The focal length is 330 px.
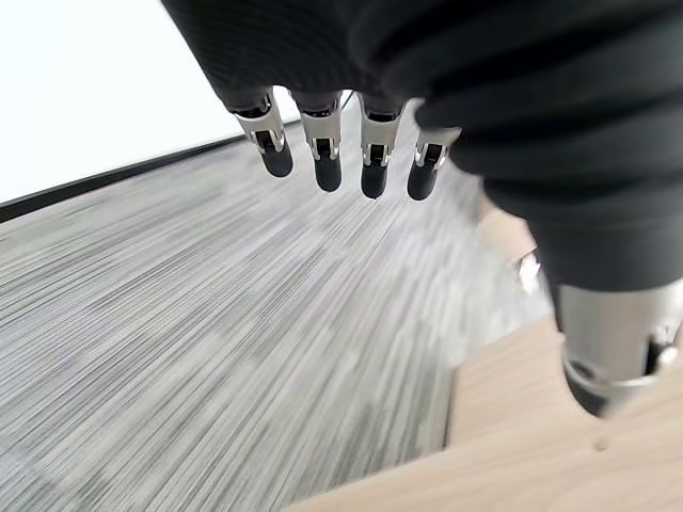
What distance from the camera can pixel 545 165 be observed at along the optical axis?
6.5cm

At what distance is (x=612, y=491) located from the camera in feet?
0.903

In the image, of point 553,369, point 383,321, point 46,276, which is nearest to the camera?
point 46,276

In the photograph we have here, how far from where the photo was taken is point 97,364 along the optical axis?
0.607 m

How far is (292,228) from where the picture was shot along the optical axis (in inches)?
44.66

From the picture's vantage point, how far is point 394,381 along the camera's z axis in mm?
991

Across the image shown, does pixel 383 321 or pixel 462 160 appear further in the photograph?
pixel 383 321

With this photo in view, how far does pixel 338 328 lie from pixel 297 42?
3.096 ft

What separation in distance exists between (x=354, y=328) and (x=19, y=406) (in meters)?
0.738

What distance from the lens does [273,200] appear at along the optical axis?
1.167 meters

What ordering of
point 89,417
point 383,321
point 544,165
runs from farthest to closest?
1. point 383,321
2. point 89,417
3. point 544,165

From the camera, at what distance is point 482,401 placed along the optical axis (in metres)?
0.970

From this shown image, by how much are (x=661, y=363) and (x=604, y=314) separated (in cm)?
2.2

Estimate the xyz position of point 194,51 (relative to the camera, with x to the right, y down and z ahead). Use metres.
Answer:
(-0.035, -0.051, 0.076)

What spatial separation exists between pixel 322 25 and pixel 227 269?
0.884 m

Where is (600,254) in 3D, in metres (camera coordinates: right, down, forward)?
(0.056, -0.005, 0.075)

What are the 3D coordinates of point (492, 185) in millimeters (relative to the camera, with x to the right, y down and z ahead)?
(34, -21, 79)

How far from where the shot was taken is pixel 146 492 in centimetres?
54.3

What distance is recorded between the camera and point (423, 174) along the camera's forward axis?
0.521 ft

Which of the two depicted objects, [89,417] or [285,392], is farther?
[285,392]

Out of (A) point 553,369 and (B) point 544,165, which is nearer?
(B) point 544,165

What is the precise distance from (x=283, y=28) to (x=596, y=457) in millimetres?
361

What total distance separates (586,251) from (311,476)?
768 mm
